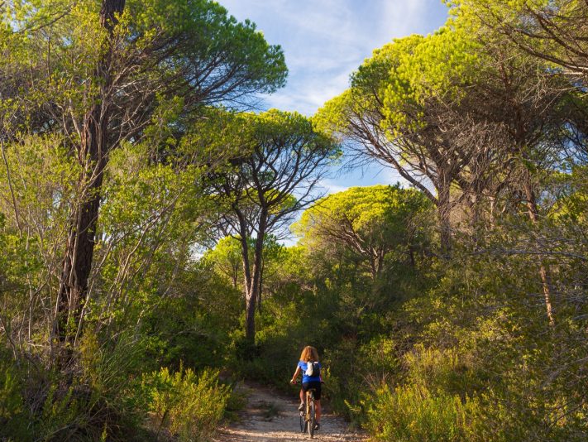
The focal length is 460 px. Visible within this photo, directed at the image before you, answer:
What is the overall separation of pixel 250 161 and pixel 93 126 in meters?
11.0

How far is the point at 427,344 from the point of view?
10.2m

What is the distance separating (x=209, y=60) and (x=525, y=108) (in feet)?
26.2

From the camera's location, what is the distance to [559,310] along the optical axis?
3.21 metres

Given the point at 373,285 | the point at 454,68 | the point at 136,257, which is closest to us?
the point at 136,257

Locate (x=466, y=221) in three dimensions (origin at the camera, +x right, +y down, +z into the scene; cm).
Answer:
(145, 0, 385)

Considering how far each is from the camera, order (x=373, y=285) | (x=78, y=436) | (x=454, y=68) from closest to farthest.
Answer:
(x=78, y=436)
(x=454, y=68)
(x=373, y=285)

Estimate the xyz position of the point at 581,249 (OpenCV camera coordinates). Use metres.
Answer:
(1.94, 0.19, 3.08)

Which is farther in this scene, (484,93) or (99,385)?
(484,93)

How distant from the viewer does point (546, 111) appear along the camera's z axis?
1066 cm

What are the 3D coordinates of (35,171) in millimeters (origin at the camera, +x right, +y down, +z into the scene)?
(-2828, -540, 5148)

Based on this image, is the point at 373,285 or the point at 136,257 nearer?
the point at 136,257

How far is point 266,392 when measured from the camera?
12.9 m

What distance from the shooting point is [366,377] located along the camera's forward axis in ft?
33.5

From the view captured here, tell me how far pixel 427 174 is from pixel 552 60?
817cm

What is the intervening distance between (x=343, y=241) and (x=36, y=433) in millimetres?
17353

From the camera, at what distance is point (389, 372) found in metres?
10.2

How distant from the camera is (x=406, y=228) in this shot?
16.0 metres

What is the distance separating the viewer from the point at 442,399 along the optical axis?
667 cm

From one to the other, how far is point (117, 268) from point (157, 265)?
39.0 inches

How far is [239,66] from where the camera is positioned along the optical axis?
13.2m

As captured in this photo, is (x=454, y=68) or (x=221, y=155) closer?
(x=221, y=155)

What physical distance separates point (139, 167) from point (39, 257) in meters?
1.54
